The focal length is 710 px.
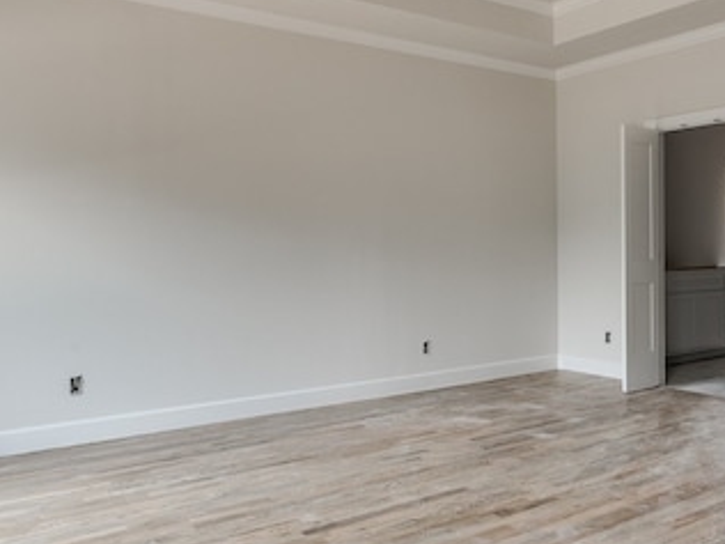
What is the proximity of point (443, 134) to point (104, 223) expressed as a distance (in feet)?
9.10

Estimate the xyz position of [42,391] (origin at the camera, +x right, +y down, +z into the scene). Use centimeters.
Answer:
(-187, 70, 430)

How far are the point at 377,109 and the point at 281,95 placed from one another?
0.82m

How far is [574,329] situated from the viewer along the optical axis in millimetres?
6416

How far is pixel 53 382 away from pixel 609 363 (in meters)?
4.35

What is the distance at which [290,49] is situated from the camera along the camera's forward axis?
510cm

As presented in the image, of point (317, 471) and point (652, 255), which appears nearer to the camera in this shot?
point (317, 471)

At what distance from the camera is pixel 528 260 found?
635cm

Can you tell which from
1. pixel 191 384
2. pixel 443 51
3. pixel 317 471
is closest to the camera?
pixel 317 471

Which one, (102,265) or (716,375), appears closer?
(102,265)

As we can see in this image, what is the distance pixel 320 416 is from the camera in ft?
16.3

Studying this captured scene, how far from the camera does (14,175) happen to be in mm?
4201

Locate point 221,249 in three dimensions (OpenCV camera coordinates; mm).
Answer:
(-937, -158, 4848)

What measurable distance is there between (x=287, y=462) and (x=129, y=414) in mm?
1197

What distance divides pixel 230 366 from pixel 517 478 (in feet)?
7.10

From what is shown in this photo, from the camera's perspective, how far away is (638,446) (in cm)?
407

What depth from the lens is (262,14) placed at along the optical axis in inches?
194

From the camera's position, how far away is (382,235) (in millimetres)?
5531

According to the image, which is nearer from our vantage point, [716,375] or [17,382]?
[17,382]

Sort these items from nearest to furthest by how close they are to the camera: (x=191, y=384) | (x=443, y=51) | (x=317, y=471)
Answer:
(x=317, y=471)
(x=191, y=384)
(x=443, y=51)

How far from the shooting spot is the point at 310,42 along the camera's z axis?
17.0ft

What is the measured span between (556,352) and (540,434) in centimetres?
230

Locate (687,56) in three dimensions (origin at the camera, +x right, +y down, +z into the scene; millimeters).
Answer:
(2542, -1687, 5402)
